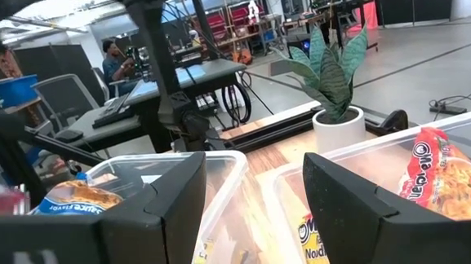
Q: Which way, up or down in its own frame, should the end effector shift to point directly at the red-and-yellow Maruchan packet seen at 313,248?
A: down
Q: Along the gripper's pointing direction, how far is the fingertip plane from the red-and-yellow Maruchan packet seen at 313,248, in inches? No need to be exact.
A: about 3 in
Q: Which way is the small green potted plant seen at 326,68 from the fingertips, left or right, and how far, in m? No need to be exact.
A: 0.15 m right
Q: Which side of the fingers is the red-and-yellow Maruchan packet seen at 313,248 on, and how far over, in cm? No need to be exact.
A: 6 cm right
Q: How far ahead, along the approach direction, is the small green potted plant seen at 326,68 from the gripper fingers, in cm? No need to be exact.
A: about 36 cm
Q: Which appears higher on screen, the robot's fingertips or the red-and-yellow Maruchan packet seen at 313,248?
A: the robot's fingertips
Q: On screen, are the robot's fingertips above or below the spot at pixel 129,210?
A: above
